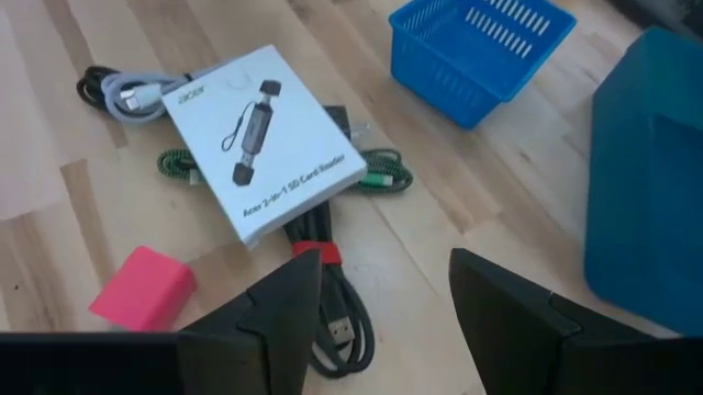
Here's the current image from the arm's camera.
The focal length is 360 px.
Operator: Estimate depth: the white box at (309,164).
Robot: Approximately 21.3cm.
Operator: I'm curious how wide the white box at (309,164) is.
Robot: Approximately 8.3cm.
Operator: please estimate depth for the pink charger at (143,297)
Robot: Approximately 17.8cm.
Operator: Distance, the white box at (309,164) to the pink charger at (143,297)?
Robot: Approximately 11.2cm.
